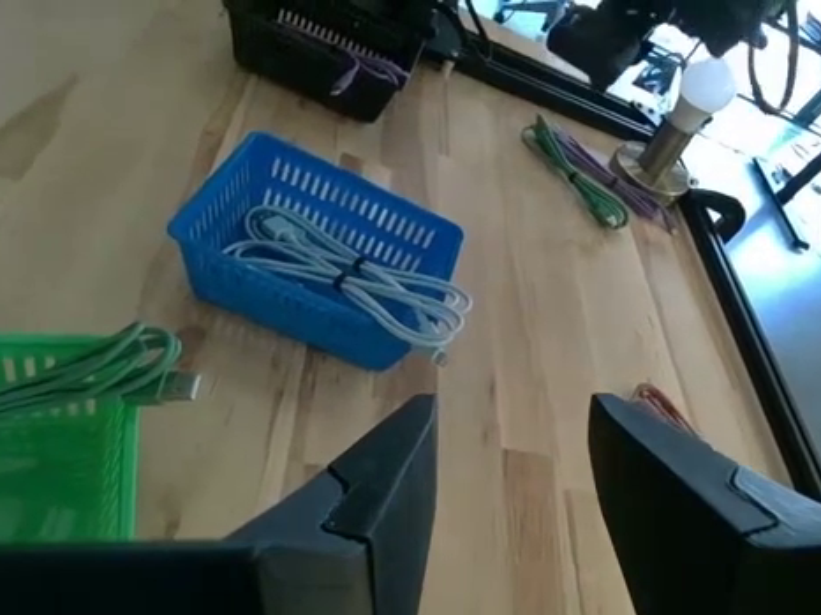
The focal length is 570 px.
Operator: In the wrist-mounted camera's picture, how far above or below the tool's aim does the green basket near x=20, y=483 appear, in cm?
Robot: down by 10.2 centimetres
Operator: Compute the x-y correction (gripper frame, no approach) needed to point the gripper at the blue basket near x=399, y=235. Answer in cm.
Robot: left by 6.0 centimetres; down by 3.1 centimetres
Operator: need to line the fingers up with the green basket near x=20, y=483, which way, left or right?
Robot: left
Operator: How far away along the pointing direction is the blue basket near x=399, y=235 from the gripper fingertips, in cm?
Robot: 30.5 centimetres
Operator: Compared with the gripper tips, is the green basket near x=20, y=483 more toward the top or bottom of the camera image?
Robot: bottom
